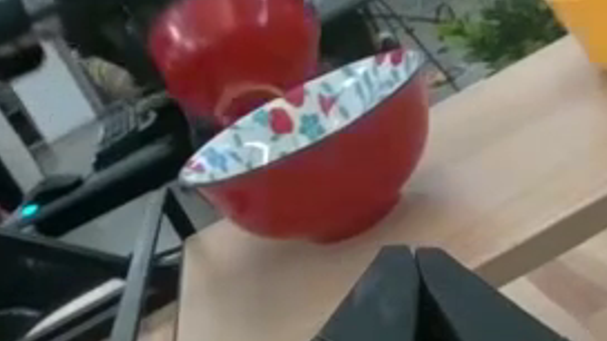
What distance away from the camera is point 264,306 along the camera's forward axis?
0.984 ft

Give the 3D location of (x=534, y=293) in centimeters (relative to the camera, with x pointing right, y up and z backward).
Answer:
(15.3, -8.1, -47.3)

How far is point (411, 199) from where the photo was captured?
326mm

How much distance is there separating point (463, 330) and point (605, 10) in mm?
264

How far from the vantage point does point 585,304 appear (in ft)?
1.44

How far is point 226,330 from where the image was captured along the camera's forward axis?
0.30 m

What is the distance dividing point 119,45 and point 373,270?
43.1 cm

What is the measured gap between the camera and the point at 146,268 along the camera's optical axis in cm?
30.6

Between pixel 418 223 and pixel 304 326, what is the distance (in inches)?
2.58

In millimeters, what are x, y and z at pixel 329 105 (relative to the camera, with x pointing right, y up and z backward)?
(14, 34, -373)

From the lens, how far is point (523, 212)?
265 mm

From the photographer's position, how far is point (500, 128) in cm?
34.8

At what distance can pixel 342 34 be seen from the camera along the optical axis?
1245mm

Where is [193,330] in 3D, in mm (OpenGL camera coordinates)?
(-46, -68, -314)

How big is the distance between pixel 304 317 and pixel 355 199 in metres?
0.05

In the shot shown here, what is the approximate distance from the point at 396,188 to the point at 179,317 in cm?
11.6

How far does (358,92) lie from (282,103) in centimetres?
4.1

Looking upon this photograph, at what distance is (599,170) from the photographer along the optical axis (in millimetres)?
264
